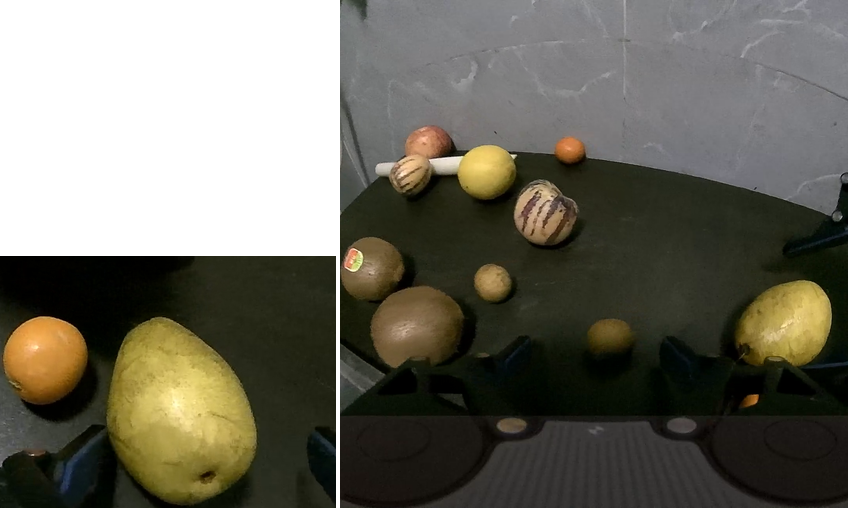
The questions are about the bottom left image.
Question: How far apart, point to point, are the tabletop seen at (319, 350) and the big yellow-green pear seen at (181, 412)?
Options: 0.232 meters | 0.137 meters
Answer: 0.137 meters

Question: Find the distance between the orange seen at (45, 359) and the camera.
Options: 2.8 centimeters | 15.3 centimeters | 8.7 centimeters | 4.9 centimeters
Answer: 15.3 centimeters

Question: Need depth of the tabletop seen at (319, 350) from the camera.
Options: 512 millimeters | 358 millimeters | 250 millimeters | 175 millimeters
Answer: 250 millimeters

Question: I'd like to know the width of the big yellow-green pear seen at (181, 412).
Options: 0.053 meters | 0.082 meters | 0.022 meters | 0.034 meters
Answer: 0.053 meters

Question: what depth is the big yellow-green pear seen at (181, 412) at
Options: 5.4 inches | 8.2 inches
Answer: 5.4 inches

